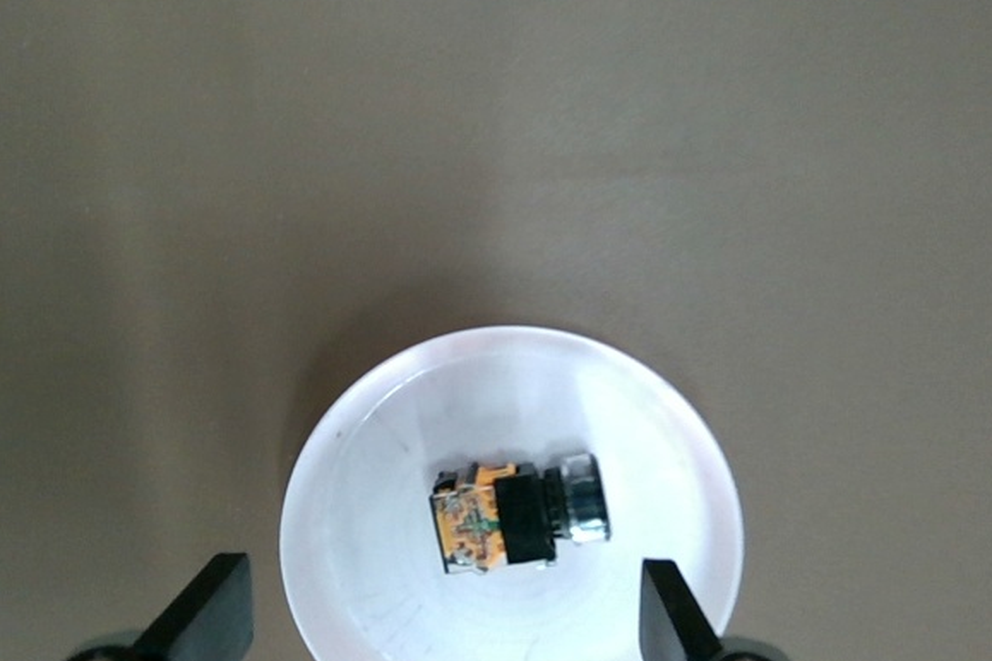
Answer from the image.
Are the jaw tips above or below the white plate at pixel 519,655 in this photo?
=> In the photo, the jaw tips are above the white plate at pixel 519,655.
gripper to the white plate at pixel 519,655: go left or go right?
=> For alignment with the white plate at pixel 519,655, the direction of travel is right.
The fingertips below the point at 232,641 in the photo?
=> No.
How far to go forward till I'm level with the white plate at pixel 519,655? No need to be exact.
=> The forward distance from the fingertips along the gripper's pointing direction to the white plate at pixel 519,655 is 0.11 metres.
